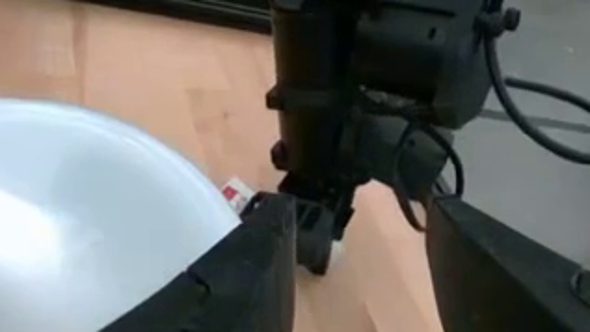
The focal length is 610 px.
> In terms of distance from the camera, by what margin does the spot at [507, 198] exceed the spot at [486, 291]? I need it in m. Digits only.
2.220
> I'm wondering how far the spot at [313, 146] is from the spot at [88, 118]. I need it in m. Digits only.
0.232
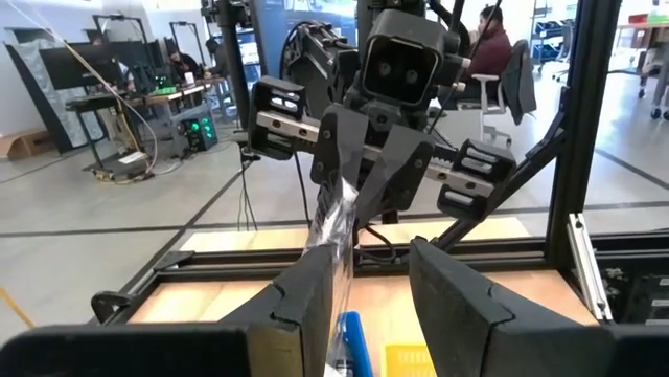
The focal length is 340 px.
> In terms of distance from the camera, by what margin does the spot at [69, 46] exceed the spot at [211, 215]? I need it in m. Digits only.
0.584
> I'm wondering how far the spot at [165, 143] is from the spot at [211, 215]. I need it in m. Digits only.
2.280
